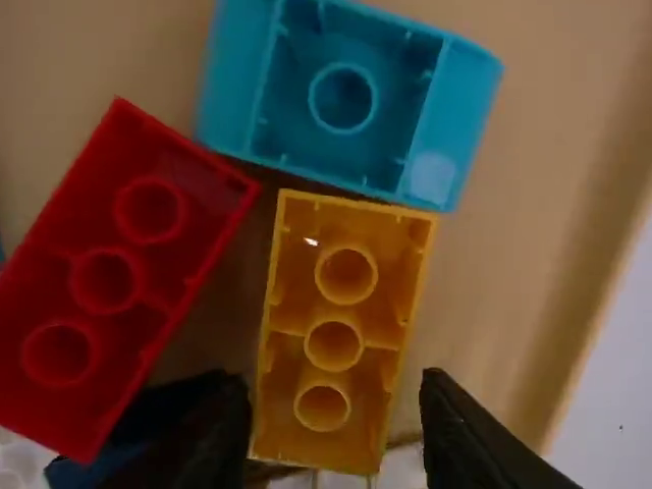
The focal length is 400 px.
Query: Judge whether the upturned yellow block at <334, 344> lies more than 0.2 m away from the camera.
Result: No.
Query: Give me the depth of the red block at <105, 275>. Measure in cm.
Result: 7.9 cm.
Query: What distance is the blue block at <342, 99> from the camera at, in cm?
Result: 8.2 cm.
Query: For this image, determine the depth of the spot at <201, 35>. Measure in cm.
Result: 9.6 cm.
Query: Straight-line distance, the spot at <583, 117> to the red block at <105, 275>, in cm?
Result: 11.6 cm.
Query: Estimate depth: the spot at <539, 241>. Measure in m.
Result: 0.106 m.
